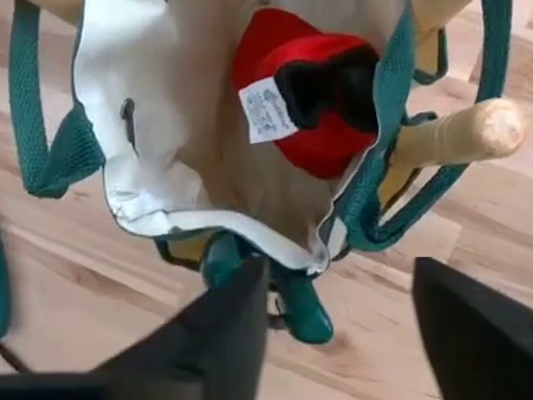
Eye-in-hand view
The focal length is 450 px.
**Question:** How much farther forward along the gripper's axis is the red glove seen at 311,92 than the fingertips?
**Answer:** Close to 7.9 centimeters.

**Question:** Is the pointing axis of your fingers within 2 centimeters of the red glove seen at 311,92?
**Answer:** No

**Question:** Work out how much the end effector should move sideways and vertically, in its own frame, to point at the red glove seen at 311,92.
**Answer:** It's 0.9 centimeters to the left and 3.2 centimeters up in the gripper's frame.

